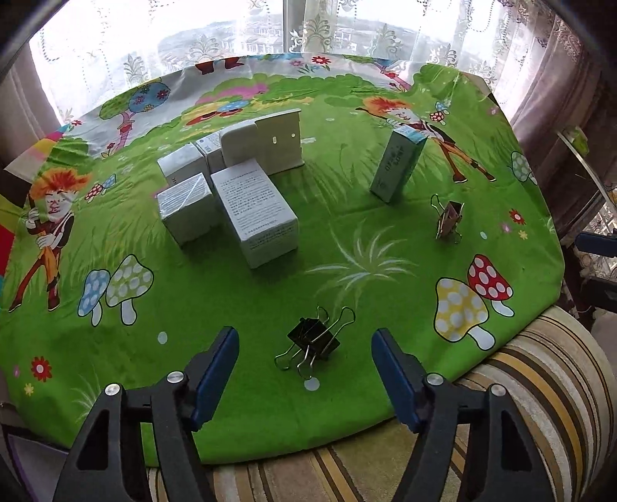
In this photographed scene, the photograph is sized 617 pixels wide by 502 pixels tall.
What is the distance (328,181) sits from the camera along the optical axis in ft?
0.746

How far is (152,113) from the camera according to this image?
33.3 centimetres

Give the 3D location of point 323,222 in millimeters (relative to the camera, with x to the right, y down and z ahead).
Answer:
(17, -38, 201)

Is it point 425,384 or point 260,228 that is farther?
point 260,228

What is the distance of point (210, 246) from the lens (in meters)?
0.187

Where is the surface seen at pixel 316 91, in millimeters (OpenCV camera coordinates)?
(22, -328, 357)

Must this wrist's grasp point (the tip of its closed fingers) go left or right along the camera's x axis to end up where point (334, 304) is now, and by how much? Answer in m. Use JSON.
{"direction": "right", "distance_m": 0.022}

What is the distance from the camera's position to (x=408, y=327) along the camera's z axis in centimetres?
15.9

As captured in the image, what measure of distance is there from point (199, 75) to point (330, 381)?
0.578 m

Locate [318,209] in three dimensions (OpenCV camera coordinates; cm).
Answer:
(1.3, -5.1, 20.9)

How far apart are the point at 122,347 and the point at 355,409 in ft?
0.591

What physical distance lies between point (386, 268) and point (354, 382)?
91mm

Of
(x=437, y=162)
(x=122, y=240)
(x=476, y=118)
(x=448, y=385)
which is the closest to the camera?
(x=448, y=385)

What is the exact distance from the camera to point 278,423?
126 millimetres

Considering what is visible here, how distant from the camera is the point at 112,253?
0.183 metres

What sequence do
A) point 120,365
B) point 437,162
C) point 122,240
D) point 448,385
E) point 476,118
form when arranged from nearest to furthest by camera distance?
1. point 448,385
2. point 120,365
3. point 122,240
4. point 437,162
5. point 476,118

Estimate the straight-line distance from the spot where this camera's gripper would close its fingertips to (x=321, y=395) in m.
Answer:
0.049

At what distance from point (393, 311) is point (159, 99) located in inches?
22.32

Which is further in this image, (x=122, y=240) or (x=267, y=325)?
(x=122, y=240)

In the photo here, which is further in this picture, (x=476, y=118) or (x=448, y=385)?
(x=476, y=118)

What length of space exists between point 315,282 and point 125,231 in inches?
7.95

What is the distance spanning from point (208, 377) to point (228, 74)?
54.9 cm

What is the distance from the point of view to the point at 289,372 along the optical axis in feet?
0.473

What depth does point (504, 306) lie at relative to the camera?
0.528ft

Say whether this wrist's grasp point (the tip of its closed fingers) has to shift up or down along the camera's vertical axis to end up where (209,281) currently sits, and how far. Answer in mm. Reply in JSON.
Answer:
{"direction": "up", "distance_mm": 23}

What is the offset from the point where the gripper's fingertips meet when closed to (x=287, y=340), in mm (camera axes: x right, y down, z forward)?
(-11, 15, 24)

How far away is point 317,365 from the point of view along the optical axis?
0.481 ft
